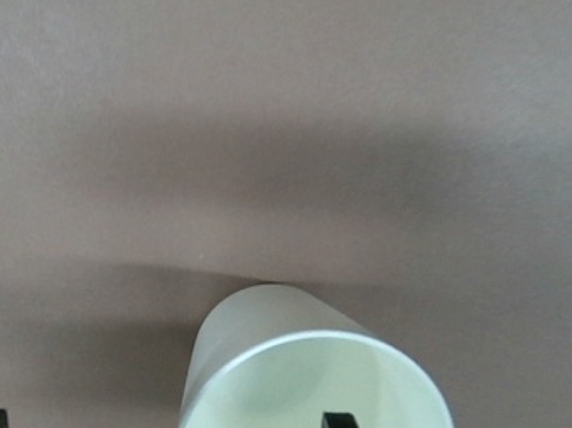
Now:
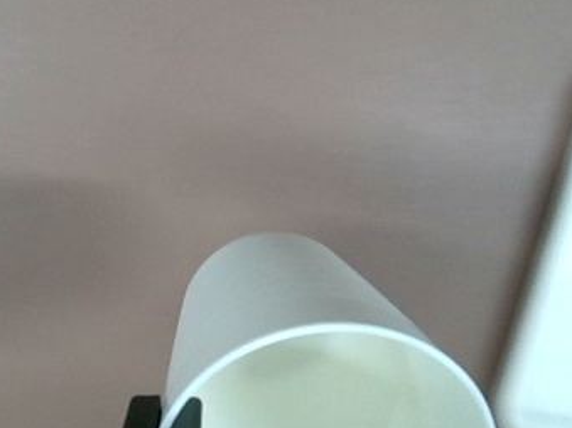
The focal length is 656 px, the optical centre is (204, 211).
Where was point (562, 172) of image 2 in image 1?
out of view
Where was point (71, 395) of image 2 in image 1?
out of view
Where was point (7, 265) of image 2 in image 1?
[470, 288]
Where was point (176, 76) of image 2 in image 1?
out of view
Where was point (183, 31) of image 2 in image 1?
out of view
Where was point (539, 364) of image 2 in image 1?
out of view
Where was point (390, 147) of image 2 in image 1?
out of view
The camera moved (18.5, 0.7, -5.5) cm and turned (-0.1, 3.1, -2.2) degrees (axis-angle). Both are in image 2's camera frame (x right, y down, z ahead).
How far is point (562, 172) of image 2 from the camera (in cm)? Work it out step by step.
Match in image 1: out of view, so can't triangulate
Estimated depth ≈ 34.2 cm
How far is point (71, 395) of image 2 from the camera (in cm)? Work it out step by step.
Match in image 1: out of view, so can't triangulate
Estimated depth ≈ 33.2 cm
